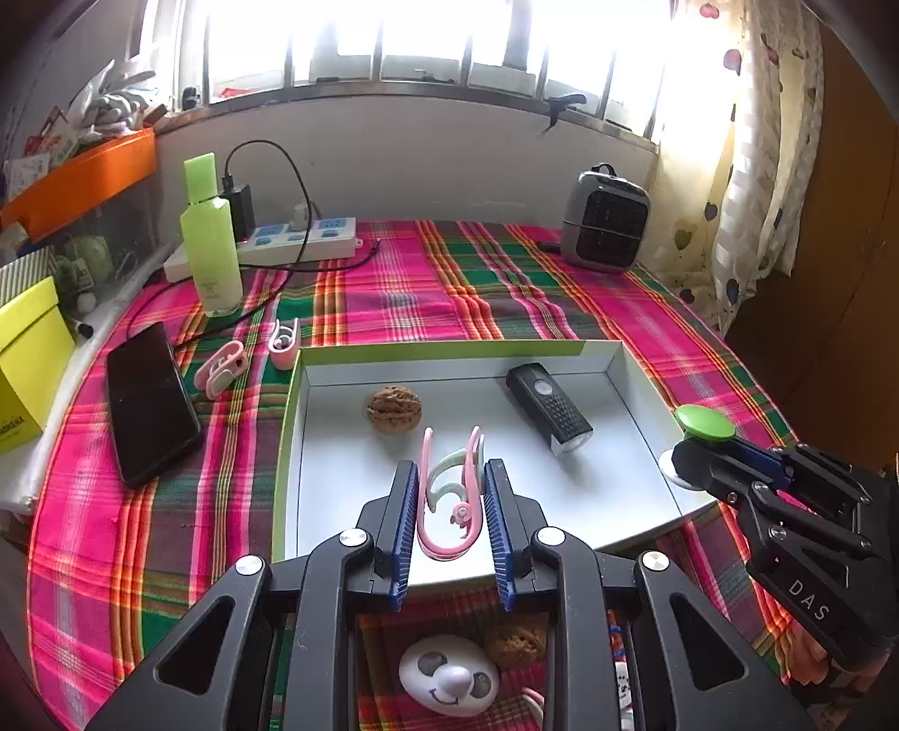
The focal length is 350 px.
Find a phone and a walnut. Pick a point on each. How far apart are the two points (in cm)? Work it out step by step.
Phone: pixel (154, 420), depth ≈ 17.6 cm
Walnut: pixel (394, 409), depth ≈ 19.7 cm
Gap in the image plane ≈ 17.4 cm
Depth gap = 19.7 - 17.6 = 2.1 cm
Total distance = √(gap in the image plane² + depth gap²) = √(17.4² + 2.1²) = 17.5 cm
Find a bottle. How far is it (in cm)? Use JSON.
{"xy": [207, 232], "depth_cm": 22.0}
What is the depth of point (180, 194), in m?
0.373
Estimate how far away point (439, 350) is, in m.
0.224
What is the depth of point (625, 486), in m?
0.198
